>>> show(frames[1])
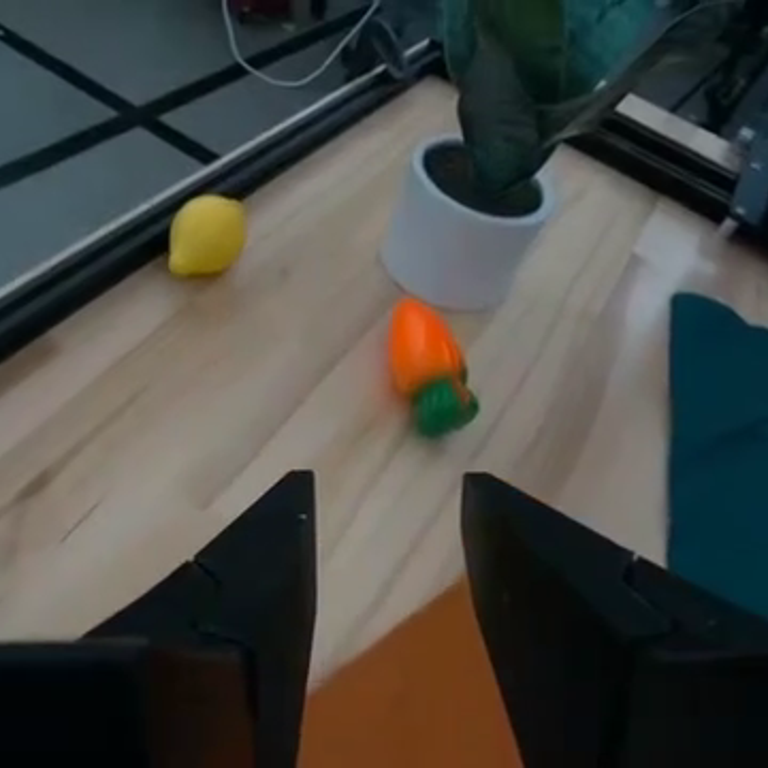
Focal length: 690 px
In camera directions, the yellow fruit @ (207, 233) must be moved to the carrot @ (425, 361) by 12.4 cm right, 7.6 cm down and 2.7 cm back.
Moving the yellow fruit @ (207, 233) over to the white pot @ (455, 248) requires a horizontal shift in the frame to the right.
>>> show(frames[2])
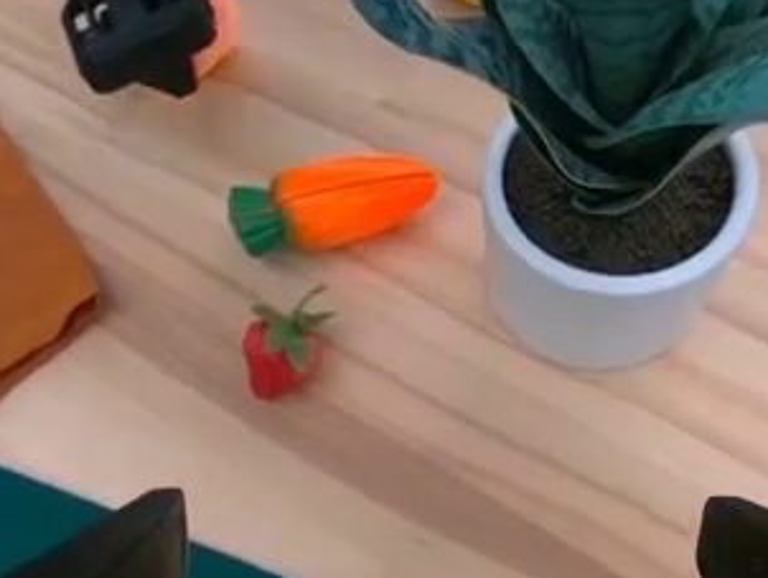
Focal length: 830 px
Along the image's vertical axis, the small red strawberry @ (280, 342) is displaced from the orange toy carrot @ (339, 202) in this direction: down.
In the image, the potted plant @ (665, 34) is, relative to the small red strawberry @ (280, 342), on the right.
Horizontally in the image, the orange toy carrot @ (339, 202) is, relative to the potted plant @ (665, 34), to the left.
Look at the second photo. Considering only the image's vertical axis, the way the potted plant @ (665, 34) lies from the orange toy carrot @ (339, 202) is up.
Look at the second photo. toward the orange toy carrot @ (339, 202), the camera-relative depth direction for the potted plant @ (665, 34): farther
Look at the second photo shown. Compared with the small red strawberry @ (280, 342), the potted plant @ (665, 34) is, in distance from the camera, closer.
